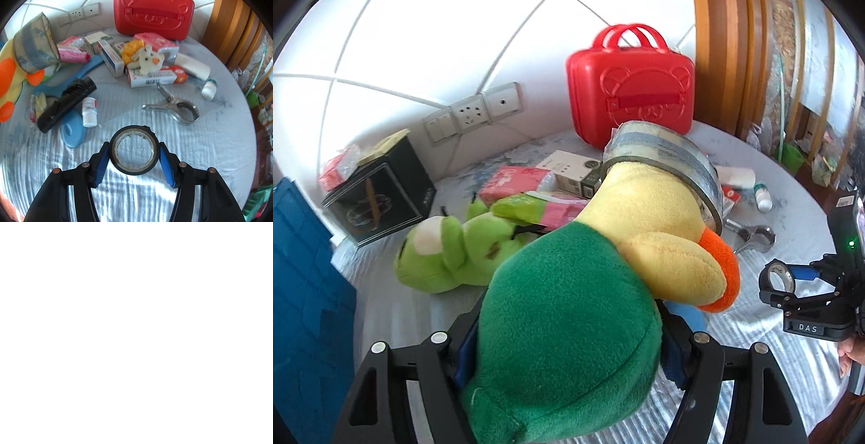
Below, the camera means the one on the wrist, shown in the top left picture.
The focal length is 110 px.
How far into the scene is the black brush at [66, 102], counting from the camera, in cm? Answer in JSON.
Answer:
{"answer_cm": 16.6}
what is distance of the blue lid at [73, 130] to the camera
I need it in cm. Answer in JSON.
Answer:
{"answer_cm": 17.2}
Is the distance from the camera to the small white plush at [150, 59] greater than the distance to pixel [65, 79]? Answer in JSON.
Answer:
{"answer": false}
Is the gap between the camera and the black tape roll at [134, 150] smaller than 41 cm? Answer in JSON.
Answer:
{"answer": true}
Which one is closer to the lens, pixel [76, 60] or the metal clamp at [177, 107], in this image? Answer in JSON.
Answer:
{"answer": "metal clamp at [177, 107]"}
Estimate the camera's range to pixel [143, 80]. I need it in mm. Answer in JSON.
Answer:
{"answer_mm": 208}
